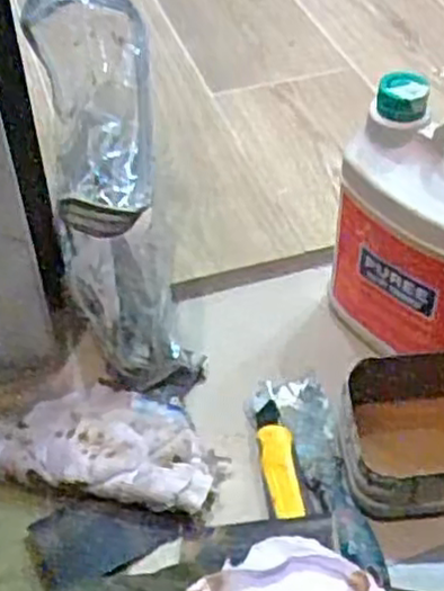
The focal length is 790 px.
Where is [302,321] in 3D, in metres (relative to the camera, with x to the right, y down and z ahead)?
(0.083, 0.027, 0.817)

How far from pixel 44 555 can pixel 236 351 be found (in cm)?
27.6

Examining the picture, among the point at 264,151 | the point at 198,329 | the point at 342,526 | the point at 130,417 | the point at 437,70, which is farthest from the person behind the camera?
the point at 437,70

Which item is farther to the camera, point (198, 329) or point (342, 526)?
point (198, 329)

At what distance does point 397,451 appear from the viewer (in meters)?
0.695

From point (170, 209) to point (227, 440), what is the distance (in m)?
0.291

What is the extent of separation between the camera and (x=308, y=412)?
0.706m

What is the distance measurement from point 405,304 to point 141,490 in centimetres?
27.1

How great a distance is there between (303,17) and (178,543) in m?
0.858

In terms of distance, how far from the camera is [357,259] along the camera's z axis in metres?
0.716

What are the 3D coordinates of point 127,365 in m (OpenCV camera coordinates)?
(-0.083, 0.062, 0.703)

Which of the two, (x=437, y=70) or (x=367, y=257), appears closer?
(x=367, y=257)

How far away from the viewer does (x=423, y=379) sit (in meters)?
0.686

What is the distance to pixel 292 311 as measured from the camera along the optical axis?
82.2 centimetres

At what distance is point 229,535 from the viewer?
24.42 inches

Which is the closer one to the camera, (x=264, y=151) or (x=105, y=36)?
(x=105, y=36)

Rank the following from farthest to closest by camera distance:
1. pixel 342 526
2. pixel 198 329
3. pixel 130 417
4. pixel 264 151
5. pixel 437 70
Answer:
pixel 437 70 → pixel 264 151 → pixel 198 329 → pixel 130 417 → pixel 342 526

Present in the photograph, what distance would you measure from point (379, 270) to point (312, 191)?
9.95 inches

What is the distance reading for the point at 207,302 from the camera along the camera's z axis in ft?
2.690

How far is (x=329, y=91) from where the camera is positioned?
3.539 feet

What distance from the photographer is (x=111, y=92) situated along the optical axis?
0.687 metres

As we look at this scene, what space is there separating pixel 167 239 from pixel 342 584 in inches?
18.70

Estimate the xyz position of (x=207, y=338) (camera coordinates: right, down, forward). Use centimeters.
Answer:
(-1.4, 4.3, 80.5)
